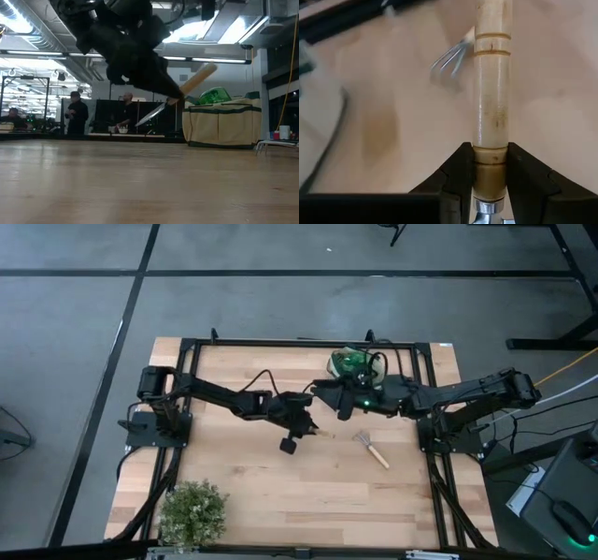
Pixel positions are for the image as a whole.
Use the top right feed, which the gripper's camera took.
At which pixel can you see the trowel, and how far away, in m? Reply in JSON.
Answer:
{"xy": [491, 93], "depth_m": 0.093}

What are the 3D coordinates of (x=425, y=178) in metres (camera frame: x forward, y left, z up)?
(0.216, 0.023, -0.066)

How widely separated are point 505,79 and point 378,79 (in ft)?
0.875

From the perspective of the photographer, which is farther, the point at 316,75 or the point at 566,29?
the point at 566,29

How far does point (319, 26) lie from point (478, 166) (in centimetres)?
49.6

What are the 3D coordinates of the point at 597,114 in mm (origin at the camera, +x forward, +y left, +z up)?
(193, -144, -2)

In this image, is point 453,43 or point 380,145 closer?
point 380,145

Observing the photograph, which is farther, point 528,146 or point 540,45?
point 540,45

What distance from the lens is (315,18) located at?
1.553ft

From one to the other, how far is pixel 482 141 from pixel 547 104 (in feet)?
0.499

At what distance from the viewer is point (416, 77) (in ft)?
0.986

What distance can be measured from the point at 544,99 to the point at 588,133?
0.181 feet

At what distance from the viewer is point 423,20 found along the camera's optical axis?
380 millimetres

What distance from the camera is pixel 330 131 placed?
10.27 inches

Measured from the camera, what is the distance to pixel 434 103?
0.265 m

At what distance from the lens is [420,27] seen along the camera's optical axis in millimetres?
369

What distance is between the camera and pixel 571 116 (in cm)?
20.0

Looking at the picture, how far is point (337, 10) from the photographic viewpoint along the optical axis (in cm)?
46.8
